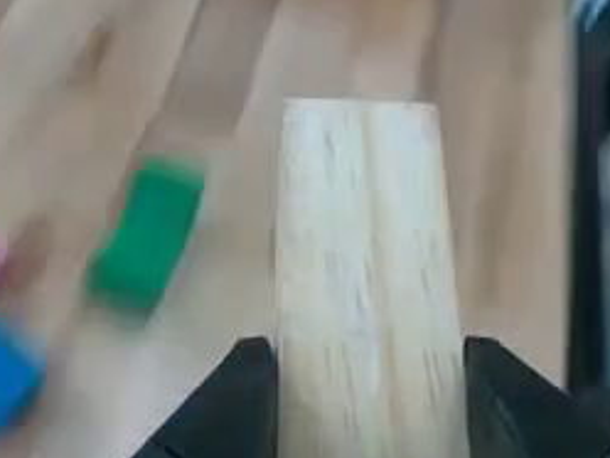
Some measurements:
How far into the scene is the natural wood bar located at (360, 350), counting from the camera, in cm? Its depth is about 10.3 centimeters.
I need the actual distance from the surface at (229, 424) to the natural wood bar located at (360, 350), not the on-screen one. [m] Roughly 0.029 meters in a straight line.
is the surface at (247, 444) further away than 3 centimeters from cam Yes
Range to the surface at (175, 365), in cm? Roughly 33.1 centimeters.
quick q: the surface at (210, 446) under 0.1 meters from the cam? Yes
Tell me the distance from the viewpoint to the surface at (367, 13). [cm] Roughly 47.6 centimeters.
